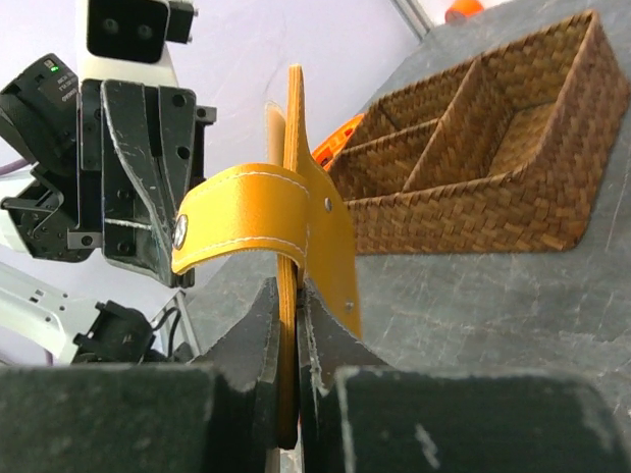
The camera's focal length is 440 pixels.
Operator: How far from the camera would you say the spot at (168, 376) is (meters)? No need to be exact.
Robot: About 0.03 m
Operator: Find out if the spot at (492, 101) is farther than 0.88 m from the camera
Robot: No
Operator: distance camera the spot at (104, 158)
[meters] No need to be exact.
Robot: About 0.23 m
Operator: What distance separates the spot at (123, 166) from the camera (meters)? No need to be exact.
Robot: About 0.22 m
Operator: How far is the spot at (168, 376) to the spot at (161, 305) (meters)? No need to be exact.
Robot: About 0.86 m
